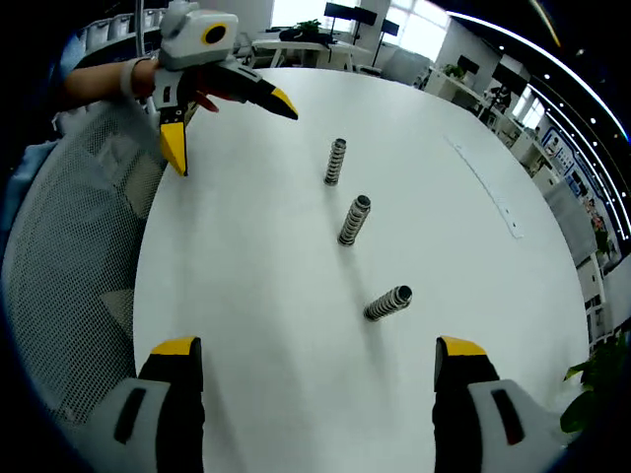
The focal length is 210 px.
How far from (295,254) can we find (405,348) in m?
0.14

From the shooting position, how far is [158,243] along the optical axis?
0.17m

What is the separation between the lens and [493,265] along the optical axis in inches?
8.85

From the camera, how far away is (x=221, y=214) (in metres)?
0.20

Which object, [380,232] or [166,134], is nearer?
[166,134]

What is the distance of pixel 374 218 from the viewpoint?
9.01 inches

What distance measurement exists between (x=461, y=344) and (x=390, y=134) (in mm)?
373

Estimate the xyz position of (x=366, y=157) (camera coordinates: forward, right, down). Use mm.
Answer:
(287, 70, -129)

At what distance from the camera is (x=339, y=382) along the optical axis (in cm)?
14.1

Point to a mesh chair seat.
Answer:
(70,236)

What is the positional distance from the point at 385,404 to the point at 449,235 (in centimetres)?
21.5

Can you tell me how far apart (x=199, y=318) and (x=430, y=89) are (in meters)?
4.08

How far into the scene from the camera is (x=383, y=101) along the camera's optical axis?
43.8 cm

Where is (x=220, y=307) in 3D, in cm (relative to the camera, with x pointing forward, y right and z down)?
(15.8, -8.5, 5.5)

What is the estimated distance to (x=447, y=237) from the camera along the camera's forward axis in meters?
0.23

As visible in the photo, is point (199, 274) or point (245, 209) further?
point (245, 209)

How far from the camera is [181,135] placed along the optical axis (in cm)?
12.3

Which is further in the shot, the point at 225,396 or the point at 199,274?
the point at 199,274
